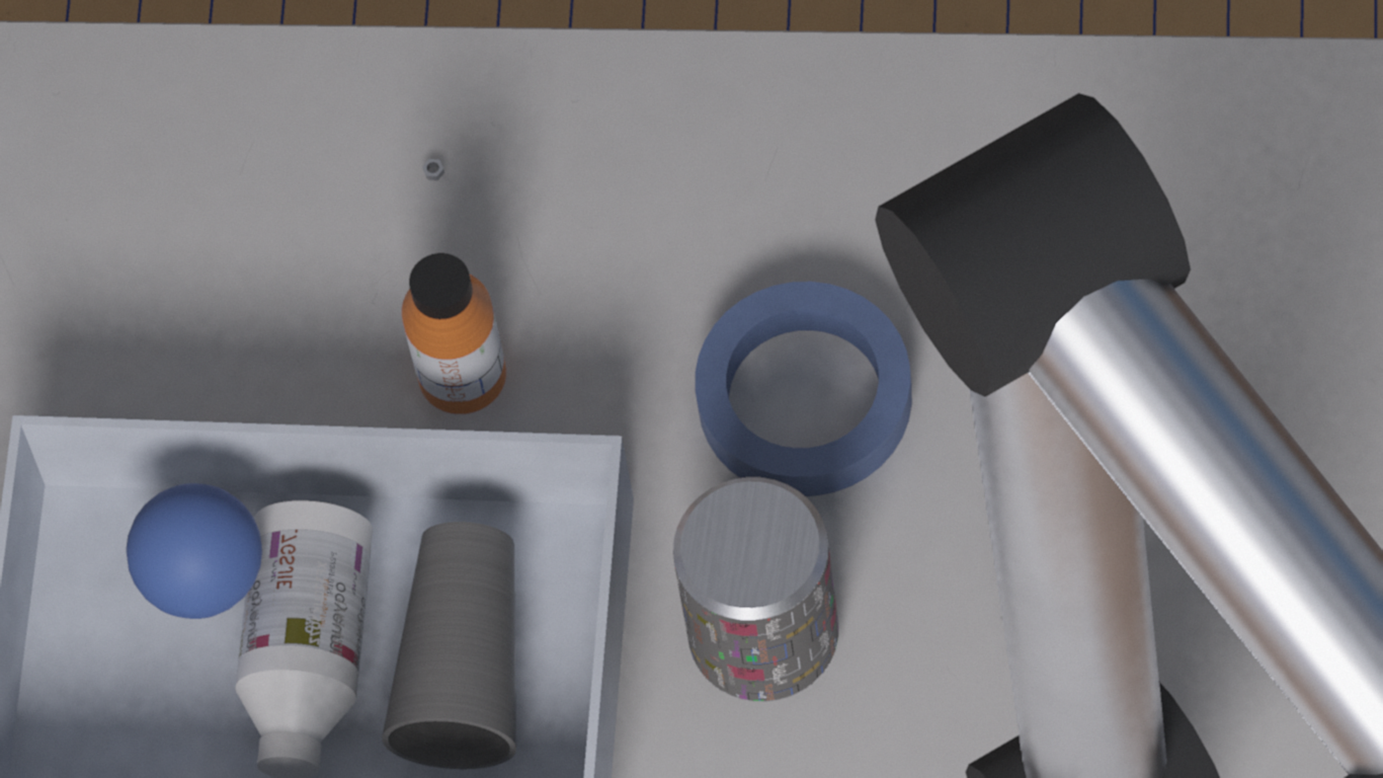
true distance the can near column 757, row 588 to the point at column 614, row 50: 1.2 feet
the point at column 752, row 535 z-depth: 9.7 feet
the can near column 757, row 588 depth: 9.7 feet
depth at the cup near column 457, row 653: 9.8 feet
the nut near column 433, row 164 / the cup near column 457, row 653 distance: 1.0 feet
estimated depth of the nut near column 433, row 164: 10.4 feet
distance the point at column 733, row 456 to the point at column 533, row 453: 0.3 feet
